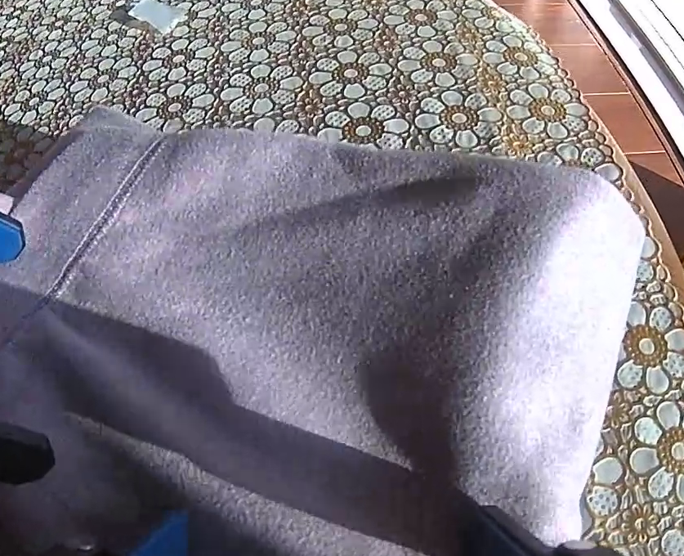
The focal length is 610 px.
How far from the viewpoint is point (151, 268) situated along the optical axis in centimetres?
17.8

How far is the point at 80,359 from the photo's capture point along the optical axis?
165 millimetres

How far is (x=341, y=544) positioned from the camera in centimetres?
13.0

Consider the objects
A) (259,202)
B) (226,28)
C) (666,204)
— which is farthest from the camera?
(666,204)

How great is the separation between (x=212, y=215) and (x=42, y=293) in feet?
0.199

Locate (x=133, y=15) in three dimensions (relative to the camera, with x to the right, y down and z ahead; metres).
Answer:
(-0.135, -0.178, 0.362)

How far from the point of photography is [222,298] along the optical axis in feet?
0.538

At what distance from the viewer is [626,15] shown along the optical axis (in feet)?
3.290

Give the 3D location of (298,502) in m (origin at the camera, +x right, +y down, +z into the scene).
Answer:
(-0.010, 0.052, 0.135)

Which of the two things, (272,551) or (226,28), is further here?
(226,28)

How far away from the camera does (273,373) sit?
0.489 ft

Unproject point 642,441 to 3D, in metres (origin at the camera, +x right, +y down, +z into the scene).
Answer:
(0.107, 0.054, 0.190)

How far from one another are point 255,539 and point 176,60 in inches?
11.01

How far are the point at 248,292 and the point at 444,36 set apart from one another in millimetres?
220

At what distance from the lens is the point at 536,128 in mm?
271

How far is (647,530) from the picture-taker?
0.572ft

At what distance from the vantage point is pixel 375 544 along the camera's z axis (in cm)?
13.0

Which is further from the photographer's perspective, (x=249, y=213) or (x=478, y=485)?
(x=249, y=213)

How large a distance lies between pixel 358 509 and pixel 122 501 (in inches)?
2.22

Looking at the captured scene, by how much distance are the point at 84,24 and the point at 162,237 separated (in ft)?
0.909

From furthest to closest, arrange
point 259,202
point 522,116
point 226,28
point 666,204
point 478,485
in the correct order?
point 666,204, point 226,28, point 522,116, point 259,202, point 478,485

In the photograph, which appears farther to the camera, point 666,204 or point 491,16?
point 666,204

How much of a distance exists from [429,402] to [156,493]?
68 mm
